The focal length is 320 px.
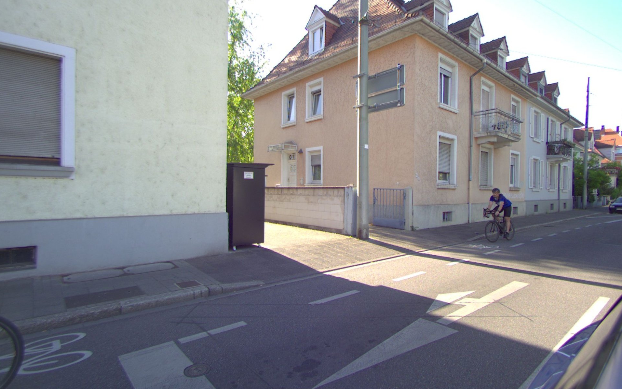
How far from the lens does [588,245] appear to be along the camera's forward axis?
9.45 metres

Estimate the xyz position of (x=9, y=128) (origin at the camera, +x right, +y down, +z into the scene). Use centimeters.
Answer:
(-470, -100, 496)

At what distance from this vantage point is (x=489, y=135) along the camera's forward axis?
1544 centimetres

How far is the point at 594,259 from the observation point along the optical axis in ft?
24.4

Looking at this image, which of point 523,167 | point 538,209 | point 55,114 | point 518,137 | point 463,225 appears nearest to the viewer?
point 55,114

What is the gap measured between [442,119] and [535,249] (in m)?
6.36

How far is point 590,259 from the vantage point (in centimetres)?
749

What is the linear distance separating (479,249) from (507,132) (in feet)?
30.9

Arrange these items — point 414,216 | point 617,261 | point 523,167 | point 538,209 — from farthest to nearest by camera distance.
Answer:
point 538,209
point 523,167
point 414,216
point 617,261

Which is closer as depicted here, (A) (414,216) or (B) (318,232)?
(B) (318,232)

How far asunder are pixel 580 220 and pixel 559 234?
338 inches

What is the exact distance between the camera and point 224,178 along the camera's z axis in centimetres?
717

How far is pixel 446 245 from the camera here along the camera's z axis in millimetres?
9310

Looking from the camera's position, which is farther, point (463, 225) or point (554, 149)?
point (554, 149)

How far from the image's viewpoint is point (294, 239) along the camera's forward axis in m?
9.01

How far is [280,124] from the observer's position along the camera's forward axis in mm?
18657

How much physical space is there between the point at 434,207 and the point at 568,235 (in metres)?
4.69

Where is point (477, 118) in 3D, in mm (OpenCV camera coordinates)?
(7940, -3523, 15501)

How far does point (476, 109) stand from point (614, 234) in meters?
7.13

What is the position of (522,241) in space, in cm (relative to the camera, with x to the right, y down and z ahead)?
(667, 141, 1027)

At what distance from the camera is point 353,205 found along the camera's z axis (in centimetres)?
990

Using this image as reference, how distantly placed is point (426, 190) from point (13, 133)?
1200 cm

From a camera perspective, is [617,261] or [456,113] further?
[456,113]
